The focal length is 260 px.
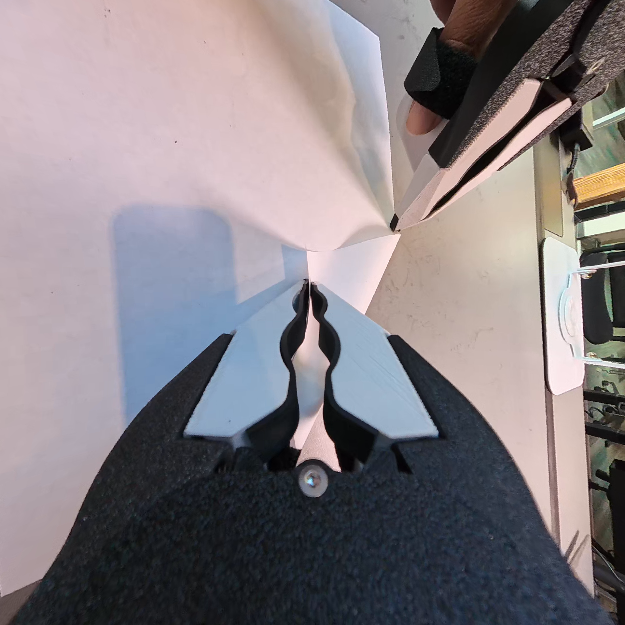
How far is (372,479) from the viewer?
0.05m

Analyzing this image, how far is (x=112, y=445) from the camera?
104 mm

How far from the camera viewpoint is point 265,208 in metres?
0.14

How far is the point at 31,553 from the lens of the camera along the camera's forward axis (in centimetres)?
9.1

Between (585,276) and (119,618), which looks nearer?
(119,618)

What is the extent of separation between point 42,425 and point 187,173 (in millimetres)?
116

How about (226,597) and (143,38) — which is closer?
(226,597)

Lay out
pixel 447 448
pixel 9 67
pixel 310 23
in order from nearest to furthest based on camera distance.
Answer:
pixel 447 448, pixel 9 67, pixel 310 23

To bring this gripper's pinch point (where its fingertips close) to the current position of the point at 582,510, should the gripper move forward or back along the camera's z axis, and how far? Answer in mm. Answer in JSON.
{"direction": "forward", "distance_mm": 270}

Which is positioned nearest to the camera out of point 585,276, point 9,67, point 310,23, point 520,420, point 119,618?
point 119,618

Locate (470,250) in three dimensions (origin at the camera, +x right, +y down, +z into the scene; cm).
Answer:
(15.9, -6.3, 26.4)

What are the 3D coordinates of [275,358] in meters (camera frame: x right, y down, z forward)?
(-0.012, 0.015, 0.086)

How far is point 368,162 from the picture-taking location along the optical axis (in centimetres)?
18.9

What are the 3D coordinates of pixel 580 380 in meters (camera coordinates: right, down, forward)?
(0.445, 0.113, 0.435)

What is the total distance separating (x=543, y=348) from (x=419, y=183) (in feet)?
1.17

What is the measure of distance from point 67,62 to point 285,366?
0.14 meters

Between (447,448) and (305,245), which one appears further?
(305,245)

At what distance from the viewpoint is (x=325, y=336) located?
0.344ft

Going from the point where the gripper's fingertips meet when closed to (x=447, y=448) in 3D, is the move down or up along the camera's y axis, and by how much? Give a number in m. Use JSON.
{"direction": "down", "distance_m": 0.046}

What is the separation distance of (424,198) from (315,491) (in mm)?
164

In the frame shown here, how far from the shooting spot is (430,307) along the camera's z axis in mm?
224

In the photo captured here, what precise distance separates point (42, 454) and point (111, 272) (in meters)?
0.07

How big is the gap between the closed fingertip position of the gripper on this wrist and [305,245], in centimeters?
2.7

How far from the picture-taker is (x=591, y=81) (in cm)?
12.2

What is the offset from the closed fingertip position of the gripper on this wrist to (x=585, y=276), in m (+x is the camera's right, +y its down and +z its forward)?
(0.425, -0.042, 0.256)

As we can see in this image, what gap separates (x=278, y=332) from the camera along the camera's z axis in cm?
9.7

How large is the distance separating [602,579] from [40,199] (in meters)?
0.82
